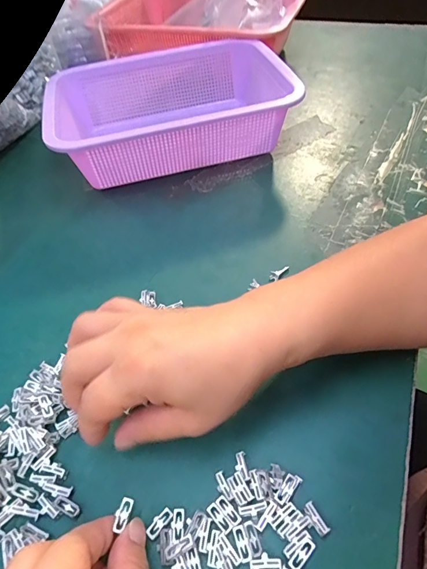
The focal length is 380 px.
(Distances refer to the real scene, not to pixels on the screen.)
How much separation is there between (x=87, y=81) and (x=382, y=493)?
1.668 ft

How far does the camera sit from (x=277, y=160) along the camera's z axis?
0.435 metres

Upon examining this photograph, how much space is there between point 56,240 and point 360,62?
20.37 inches

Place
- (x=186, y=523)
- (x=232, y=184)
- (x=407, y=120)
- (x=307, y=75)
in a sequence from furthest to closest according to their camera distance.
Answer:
(x=307, y=75) → (x=407, y=120) → (x=232, y=184) → (x=186, y=523)

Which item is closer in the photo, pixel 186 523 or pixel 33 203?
pixel 186 523

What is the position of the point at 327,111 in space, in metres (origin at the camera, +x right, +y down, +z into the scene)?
(0.147, -0.223, 0.491)

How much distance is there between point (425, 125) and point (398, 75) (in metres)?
0.127

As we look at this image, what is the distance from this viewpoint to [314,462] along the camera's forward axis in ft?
0.749

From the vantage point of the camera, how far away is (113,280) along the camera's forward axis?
336mm

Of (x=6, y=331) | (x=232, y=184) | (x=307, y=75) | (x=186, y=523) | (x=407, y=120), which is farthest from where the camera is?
(x=307, y=75)

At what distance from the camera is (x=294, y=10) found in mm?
493

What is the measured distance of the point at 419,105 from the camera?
0.477 m

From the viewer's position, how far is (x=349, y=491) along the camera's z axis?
218mm

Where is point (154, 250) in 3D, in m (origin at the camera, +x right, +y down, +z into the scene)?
(-0.055, -0.032, 0.356)

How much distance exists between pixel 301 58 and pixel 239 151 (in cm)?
29.3

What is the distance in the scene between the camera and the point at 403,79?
0.519m

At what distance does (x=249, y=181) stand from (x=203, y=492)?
0.304 metres

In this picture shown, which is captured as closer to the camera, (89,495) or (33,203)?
(89,495)

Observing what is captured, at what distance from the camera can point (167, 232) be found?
369mm

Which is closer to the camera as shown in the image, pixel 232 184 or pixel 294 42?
pixel 232 184

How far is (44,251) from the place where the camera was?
359 millimetres

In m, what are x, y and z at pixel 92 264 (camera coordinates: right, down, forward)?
(-0.111, -0.018, 0.350)

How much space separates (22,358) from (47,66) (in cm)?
42.4
